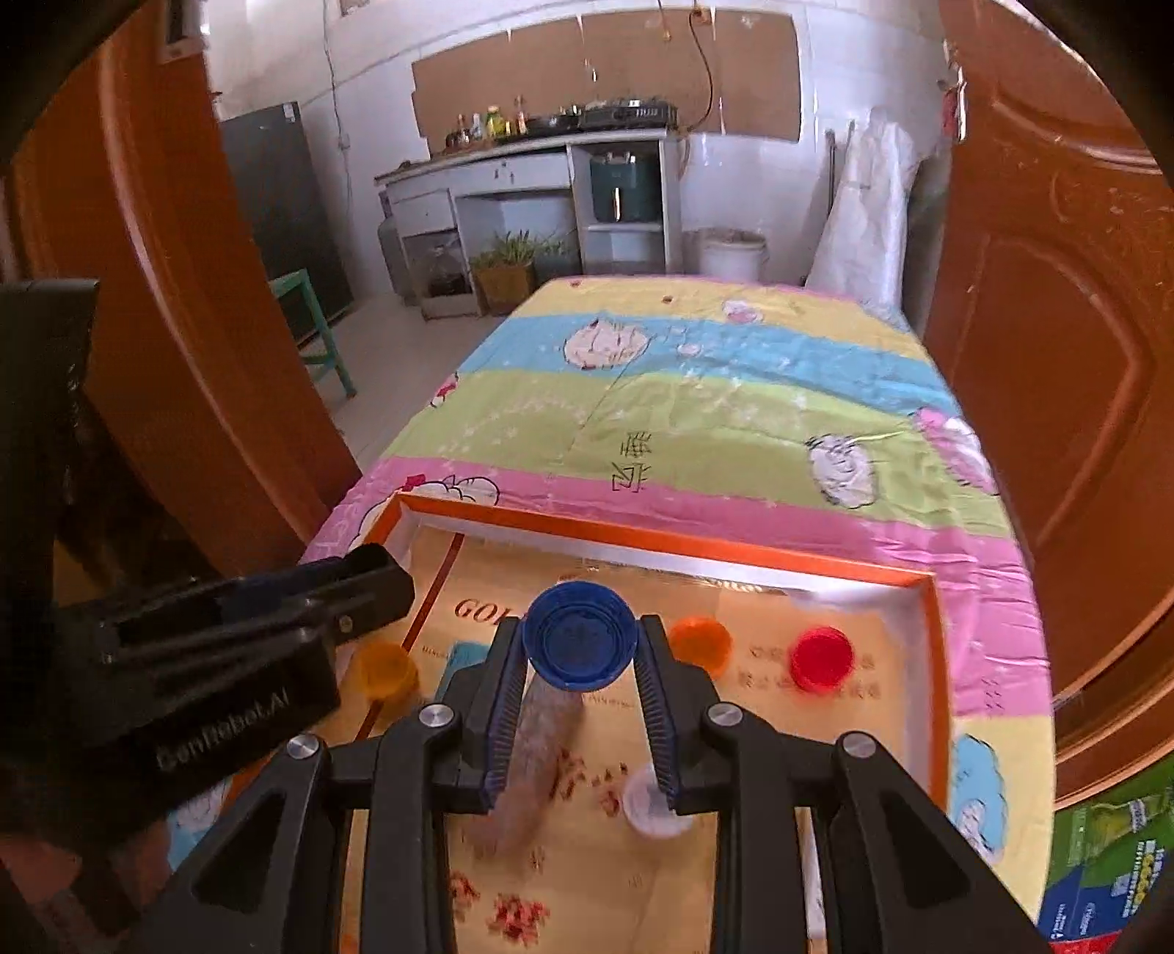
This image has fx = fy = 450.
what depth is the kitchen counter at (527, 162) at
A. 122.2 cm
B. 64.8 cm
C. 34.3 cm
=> A.
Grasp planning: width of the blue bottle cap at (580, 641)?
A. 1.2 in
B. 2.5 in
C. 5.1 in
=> A.
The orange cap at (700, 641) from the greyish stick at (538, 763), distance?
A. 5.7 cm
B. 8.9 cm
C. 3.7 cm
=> B.
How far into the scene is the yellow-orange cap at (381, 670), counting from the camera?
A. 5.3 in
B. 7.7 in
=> B.
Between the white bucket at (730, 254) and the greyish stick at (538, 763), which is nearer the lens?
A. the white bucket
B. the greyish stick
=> B.
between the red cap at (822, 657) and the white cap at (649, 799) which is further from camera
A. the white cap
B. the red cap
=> B.
